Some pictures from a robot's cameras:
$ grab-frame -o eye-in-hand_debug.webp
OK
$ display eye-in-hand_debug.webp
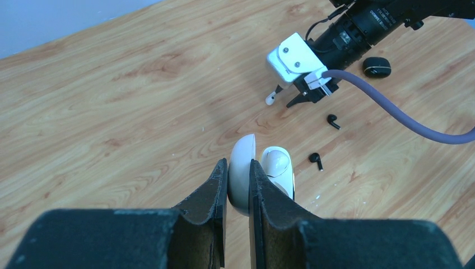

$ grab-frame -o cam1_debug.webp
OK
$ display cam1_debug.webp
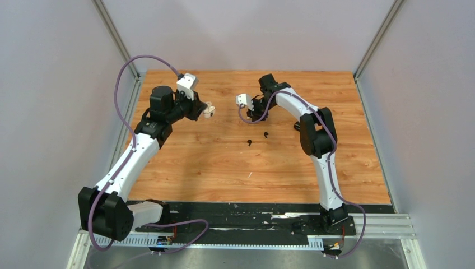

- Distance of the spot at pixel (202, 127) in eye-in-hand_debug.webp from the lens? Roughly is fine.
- I'd say 0.41 m.
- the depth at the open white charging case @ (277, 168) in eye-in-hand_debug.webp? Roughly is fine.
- The camera is 0.15 m from the open white charging case @ (277, 168) in eye-in-hand_debug.webp.
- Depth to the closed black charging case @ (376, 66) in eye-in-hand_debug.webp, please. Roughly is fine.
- Close to 0.47 m.
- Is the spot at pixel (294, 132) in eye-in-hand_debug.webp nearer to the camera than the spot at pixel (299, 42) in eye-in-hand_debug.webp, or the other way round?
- The spot at pixel (299, 42) in eye-in-hand_debug.webp is in front.
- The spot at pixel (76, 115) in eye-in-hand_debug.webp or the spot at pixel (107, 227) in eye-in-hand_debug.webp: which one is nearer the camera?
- I'd say the spot at pixel (107, 227) in eye-in-hand_debug.webp.
